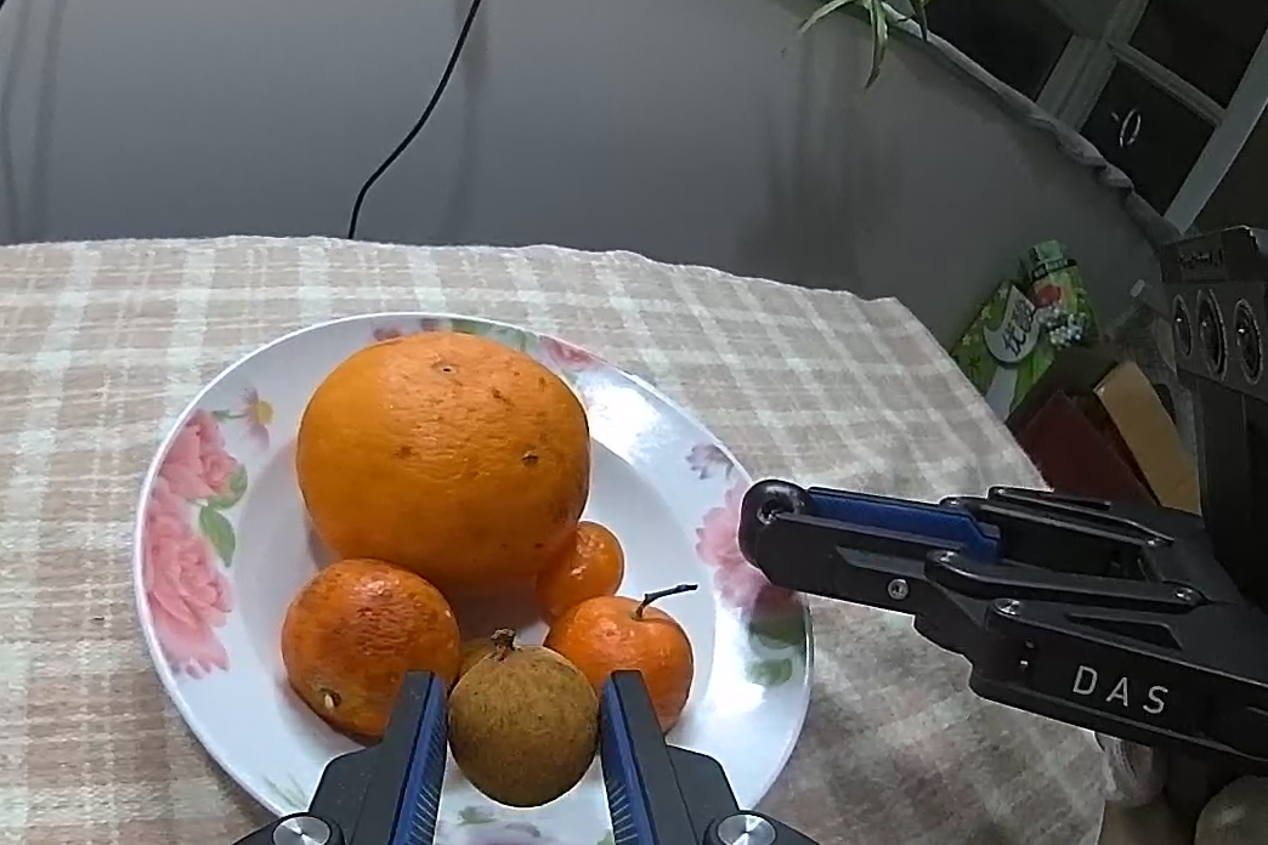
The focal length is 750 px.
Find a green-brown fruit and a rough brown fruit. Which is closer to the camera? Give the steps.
Green-brown fruit: at (521, 710), depth: about 11.7 cm
Rough brown fruit: at (366, 623), depth: about 15.0 cm
Comparison: 11.7 < 15.0
Closer to the camera: green-brown fruit
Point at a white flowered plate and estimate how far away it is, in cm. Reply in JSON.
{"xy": [224, 545], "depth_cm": 17.5}
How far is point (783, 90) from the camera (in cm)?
48.9
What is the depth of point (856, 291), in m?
0.694
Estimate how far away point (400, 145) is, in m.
0.449
